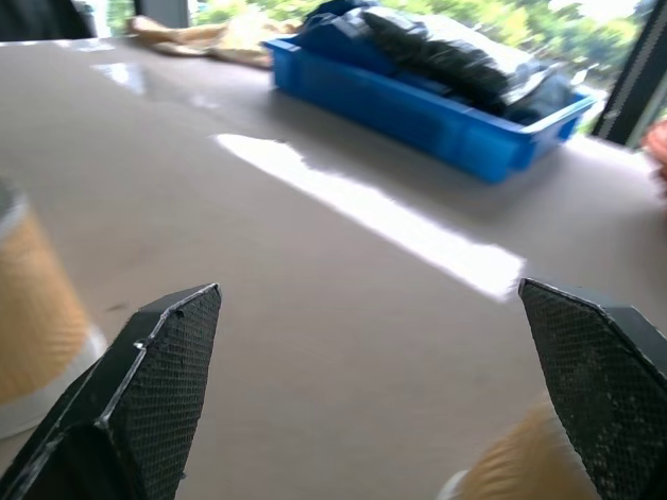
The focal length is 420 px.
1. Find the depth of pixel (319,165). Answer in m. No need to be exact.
0.40
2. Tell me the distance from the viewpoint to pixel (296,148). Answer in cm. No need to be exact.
43
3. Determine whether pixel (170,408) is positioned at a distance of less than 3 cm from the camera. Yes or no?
No.
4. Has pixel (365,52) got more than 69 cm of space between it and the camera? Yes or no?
No.
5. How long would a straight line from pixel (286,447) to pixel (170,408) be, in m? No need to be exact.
0.12
